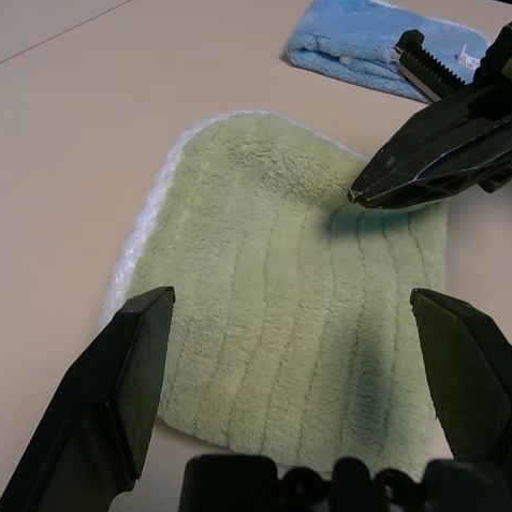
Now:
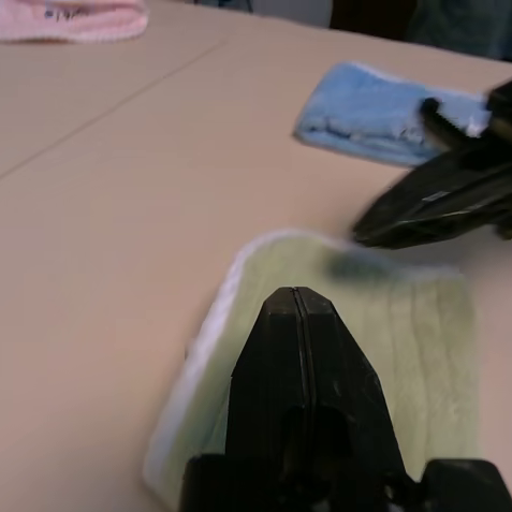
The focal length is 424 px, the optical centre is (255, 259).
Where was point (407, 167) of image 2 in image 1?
[397, 96]
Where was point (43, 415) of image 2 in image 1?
[11, 305]
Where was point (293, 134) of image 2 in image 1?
[281, 57]
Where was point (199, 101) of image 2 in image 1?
[184, 18]
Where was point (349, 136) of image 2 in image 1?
[339, 58]
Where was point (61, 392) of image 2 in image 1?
[30, 284]
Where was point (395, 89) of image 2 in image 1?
[390, 14]
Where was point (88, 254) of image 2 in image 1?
[61, 158]
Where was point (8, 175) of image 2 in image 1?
out of view
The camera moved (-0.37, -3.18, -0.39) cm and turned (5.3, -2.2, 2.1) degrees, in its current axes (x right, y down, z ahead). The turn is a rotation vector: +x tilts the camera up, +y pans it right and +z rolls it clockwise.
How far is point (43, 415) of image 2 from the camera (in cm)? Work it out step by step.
In image 1: (11, 305)
Lens distortion: small
With the camera's turn undone = (11, 305) rotated by (-5.3, 2.2, -2.1) degrees = (31, 352)
Shift in y = 352 - 415 = -63 px
Pixels from centre = 352 - 259 = 93 px
Depth = (focal length × move down - pixels from centre × move ahead) / shift = (424 × (-3.18) - 93 × (-0.39)) / (-63) = (-1348.32 - (-36.27)) / (-63) = -1312.05 / (-63) = 20.8 cm
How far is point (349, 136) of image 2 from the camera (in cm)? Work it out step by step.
In image 1: (339, 58)
Lens distortion: small
With the camera's turn undone = (339, 58) rotated by (-5.3, 2.2, -2.1) degrees = (346, 100)
Shift in y = 100 - 136 = -36 px
Pixels from centre = 100 - 259 = -159 px
Depth = (focal length × move down - pixels from centre × move ahead) / shift = (424 × (-3.18) - (-159) × (-0.39)) / (-36) = (-1348.32 - 62.01) / (-36) = -1410.33 / (-36) = 39.2 cm
